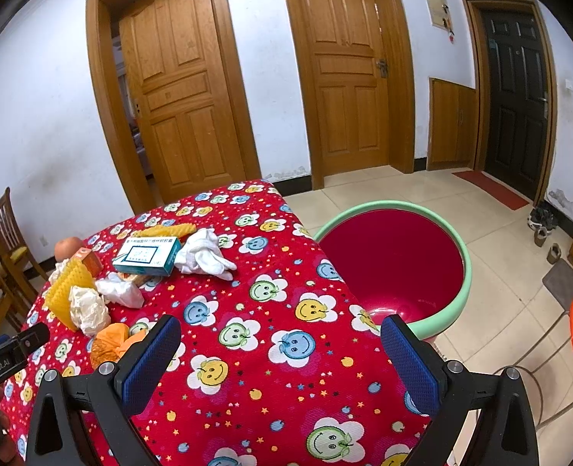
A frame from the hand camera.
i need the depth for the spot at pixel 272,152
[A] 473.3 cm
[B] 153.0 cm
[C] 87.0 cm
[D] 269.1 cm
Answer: [B] 153.0 cm
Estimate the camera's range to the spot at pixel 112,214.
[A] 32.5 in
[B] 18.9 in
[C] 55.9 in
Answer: [C] 55.9 in
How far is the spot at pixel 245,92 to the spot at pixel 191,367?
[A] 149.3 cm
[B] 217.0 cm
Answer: [A] 149.3 cm
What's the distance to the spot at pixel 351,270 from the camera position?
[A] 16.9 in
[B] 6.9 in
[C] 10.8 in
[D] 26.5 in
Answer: [A] 16.9 in
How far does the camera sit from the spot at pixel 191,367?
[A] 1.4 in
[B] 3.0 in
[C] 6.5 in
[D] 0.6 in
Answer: [C] 6.5 in
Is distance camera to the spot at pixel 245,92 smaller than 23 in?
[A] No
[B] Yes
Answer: [A] No
